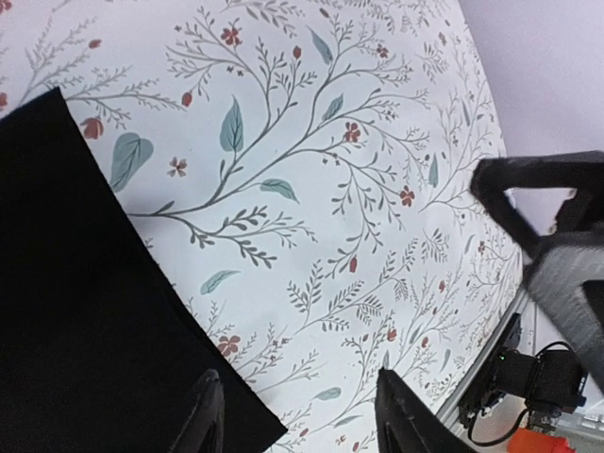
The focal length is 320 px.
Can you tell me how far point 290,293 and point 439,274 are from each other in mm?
168

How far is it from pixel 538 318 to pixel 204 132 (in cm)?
69.9

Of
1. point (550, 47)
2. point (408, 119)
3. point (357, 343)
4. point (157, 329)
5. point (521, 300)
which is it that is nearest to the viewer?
point (157, 329)

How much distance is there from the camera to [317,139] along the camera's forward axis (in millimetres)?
205

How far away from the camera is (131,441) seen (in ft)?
0.399

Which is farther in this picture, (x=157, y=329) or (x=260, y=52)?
(x=260, y=52)

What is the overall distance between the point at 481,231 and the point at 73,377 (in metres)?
0.399

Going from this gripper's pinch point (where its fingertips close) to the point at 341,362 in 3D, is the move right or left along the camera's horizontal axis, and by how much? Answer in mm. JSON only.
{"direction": "right", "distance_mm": 30}

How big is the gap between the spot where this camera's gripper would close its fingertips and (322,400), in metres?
0.142

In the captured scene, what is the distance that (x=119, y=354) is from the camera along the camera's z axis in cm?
12.4

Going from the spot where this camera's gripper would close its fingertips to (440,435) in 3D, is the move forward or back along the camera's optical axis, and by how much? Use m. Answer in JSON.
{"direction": "back", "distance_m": 0.038}

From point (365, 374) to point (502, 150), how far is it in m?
0.357

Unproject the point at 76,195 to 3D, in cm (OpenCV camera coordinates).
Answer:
(-9.7, -1.2, 11.8)

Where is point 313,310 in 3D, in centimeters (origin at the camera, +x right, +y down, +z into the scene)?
(1.0, 5.7, 20.5)

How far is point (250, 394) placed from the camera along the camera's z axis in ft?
0.545

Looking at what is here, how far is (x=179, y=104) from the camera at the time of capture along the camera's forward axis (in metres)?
0.155

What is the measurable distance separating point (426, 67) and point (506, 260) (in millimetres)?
292

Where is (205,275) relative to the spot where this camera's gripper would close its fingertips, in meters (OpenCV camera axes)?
(-0.050, -0.024, 0.072)

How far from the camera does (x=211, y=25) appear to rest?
0.531 ft

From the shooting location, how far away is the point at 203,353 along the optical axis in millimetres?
149

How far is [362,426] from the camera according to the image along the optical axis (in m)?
0.237

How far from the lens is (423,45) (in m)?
0.278

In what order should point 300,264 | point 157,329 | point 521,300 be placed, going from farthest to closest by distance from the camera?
point 521,300
point 300,264
point 157,329

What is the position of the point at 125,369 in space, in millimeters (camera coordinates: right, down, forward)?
(-81, 69, 125)

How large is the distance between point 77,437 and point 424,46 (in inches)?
16.08

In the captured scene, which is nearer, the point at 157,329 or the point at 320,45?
the point at 157,329

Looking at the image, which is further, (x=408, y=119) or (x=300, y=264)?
(x=408, y=119)
